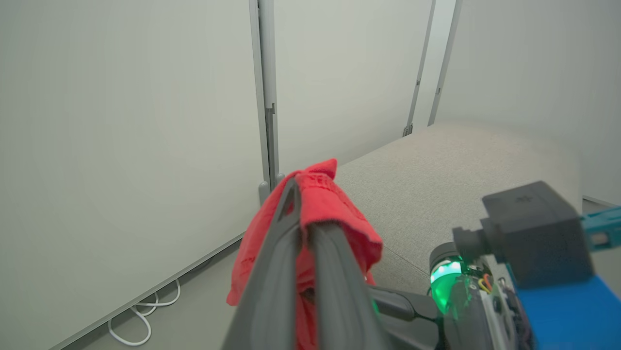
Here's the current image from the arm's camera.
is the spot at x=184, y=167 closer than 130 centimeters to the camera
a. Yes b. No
a

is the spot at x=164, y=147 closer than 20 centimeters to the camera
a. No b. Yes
a

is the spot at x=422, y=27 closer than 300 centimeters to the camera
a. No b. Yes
b

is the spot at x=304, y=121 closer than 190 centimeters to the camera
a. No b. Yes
b

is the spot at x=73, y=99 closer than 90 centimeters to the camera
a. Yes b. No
a

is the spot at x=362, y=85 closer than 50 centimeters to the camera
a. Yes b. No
b

